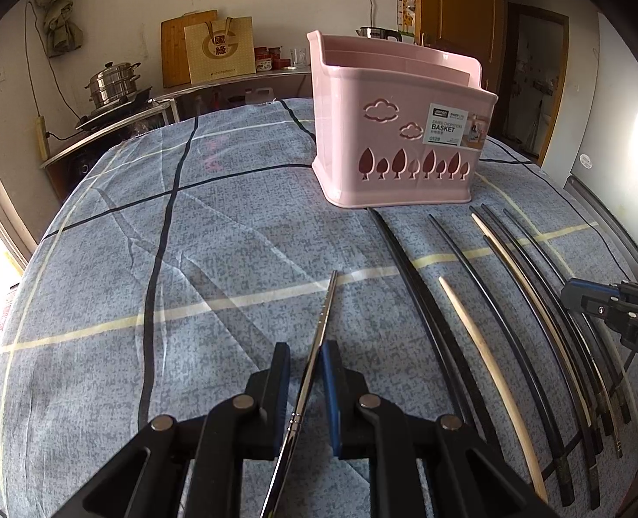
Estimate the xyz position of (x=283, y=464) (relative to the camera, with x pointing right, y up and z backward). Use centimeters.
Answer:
(-1.4, -8.3, -8.5)

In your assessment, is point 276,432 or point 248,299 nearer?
point 276,432

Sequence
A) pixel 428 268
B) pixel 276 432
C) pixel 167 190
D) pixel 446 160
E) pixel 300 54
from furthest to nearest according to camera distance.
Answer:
pixel 300 54 > pixel 167 190 > pixel 446 160 > pixel 428 268 > pixel 276 432

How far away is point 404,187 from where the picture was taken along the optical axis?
0.686 ft

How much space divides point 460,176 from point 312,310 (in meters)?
0.183

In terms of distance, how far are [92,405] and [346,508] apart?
14.0 centimetres

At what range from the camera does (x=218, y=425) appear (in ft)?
0.205

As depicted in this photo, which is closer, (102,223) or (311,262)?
(311,262)

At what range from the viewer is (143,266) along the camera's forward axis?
0.528 feet

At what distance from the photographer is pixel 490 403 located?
100 mm

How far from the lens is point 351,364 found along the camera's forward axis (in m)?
0.118

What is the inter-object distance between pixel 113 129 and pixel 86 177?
30.29 inches

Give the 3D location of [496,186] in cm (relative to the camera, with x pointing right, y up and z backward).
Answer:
(20.5, 8.8, -25.1)

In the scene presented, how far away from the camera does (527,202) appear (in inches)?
9.25

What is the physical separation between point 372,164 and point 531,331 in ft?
0.540

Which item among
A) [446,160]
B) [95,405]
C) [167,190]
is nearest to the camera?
[95,405]

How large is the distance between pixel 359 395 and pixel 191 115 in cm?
149.4

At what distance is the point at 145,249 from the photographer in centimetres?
17.4

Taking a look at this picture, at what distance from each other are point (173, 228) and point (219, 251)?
0.057m

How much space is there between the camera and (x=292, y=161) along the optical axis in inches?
10.42

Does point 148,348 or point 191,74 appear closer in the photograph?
point 148,348

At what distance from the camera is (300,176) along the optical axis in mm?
243

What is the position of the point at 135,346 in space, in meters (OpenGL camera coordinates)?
(-0.103, -0.047, -0.118)
